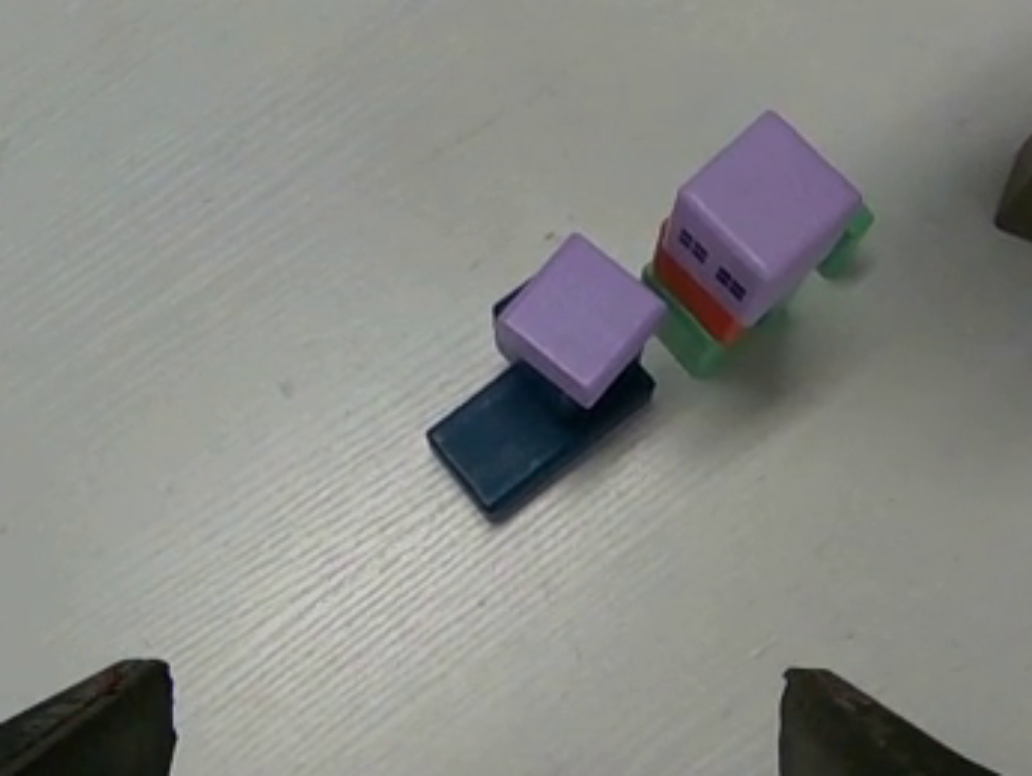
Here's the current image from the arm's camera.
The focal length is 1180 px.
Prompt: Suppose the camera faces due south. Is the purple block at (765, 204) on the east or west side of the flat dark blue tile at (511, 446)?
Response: west

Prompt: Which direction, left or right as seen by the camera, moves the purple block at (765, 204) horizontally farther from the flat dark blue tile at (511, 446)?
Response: right

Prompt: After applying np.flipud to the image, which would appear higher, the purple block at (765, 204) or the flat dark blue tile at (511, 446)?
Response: the flat dark blue tile

